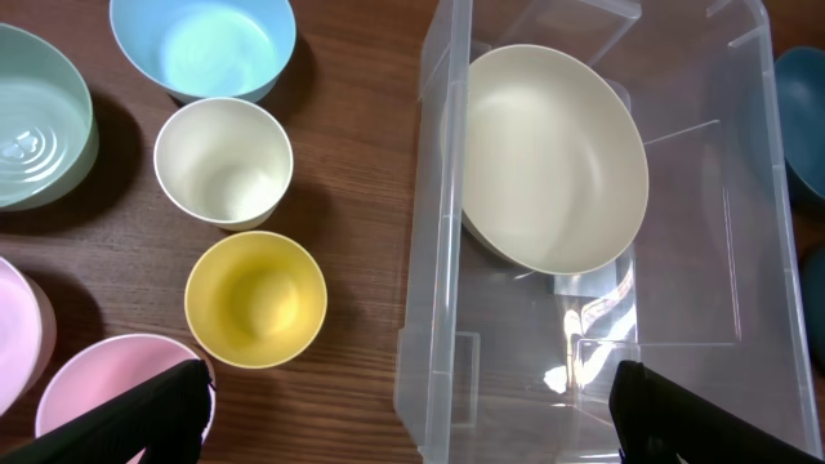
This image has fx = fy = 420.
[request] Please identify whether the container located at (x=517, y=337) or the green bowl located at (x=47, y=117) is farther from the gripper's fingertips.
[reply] green bowl
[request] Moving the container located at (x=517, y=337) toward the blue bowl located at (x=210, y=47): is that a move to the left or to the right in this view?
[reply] left
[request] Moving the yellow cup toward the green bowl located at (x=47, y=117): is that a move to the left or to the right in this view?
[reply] left
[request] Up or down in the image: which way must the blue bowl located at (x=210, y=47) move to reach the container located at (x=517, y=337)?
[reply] down
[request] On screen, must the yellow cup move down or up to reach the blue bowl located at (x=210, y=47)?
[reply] up
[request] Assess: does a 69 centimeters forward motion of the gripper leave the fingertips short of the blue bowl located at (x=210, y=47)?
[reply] Nope
